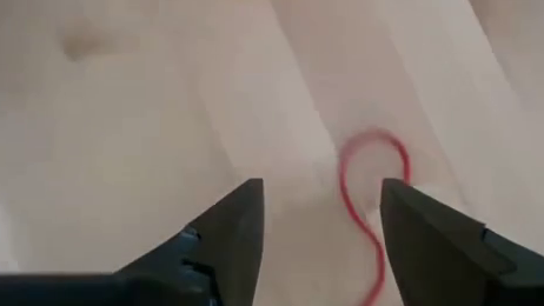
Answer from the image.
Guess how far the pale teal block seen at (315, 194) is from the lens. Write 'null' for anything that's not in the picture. null
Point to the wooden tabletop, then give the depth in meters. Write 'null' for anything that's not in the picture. (126, 99), 0.176 m
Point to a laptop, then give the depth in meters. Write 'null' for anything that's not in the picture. null
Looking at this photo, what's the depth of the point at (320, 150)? 0.177 m
